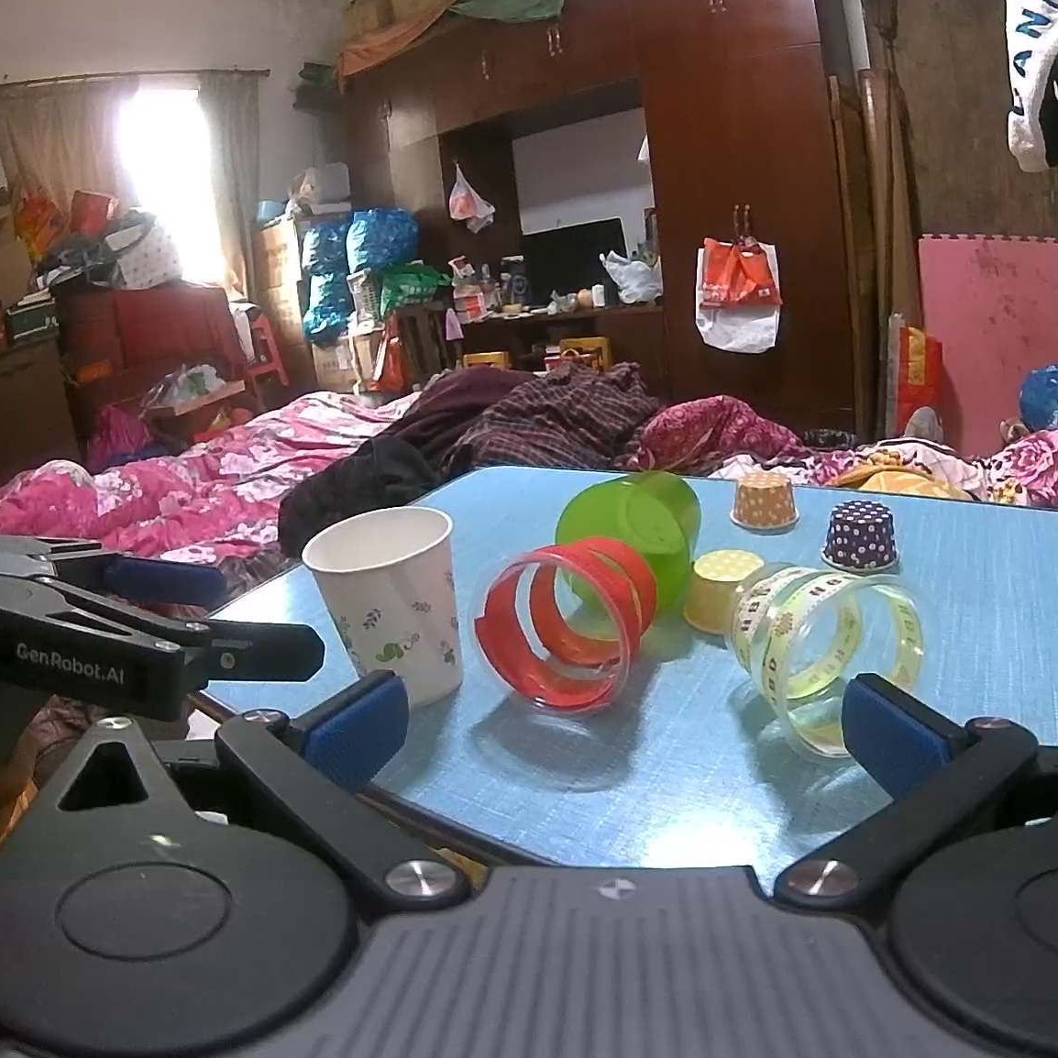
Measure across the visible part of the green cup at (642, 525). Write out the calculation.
Actual size ≈ 6.0 cm
Edges: (588, 488), (692, 560)
Apparent size = √((692 - 588)² + (560 - 488)²) = 126 px
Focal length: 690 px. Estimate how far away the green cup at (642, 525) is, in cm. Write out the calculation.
Depth = focal length · actual size / apparent size = 690 · 6.0 / 126 = 32.9 cm
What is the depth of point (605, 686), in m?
0.263
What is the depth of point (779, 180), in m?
2.126
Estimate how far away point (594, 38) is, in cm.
223.9
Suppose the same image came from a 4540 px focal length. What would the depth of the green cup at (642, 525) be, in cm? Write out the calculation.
Depth = focal length · actual size / apparent size = 4540 · 6.0 / 126 = 216.2 cm
